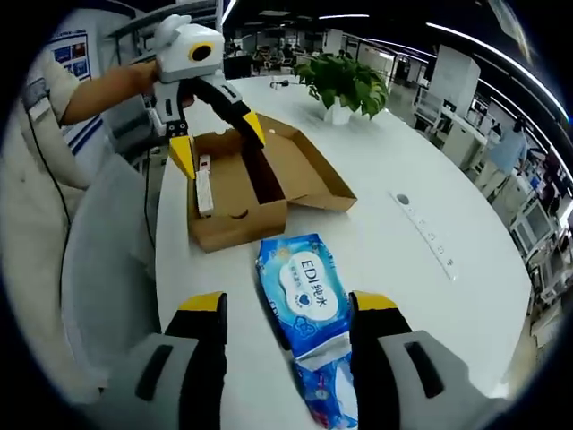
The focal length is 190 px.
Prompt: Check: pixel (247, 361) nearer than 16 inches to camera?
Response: yes

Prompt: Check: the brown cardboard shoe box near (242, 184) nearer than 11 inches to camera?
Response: no

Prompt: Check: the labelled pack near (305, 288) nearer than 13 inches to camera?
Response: yes

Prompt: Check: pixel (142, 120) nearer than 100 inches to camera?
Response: yes

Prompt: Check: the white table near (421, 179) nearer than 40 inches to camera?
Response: yes

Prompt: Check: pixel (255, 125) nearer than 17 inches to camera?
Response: yes

